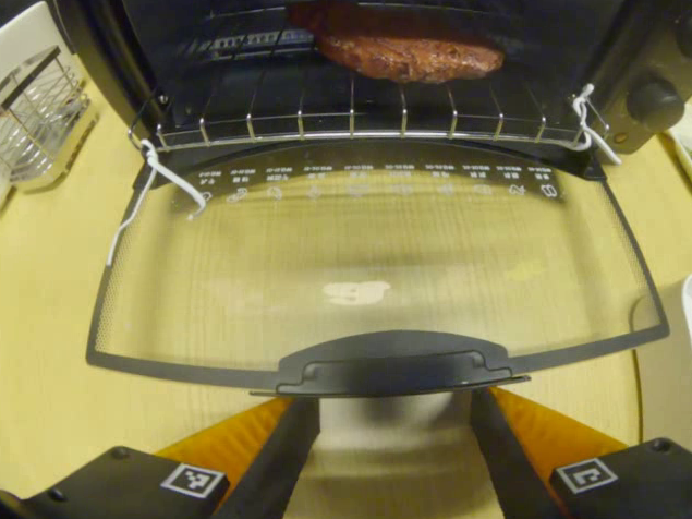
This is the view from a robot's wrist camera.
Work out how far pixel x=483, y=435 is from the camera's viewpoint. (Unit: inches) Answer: 5 in.
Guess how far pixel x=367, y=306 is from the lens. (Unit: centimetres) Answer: 17 cm.
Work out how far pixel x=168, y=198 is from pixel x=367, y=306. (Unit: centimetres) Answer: 15 cm.
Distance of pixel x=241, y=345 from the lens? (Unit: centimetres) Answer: 16 cm.
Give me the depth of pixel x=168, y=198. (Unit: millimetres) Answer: 199 mm.
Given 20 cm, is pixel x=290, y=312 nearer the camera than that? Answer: Yes.
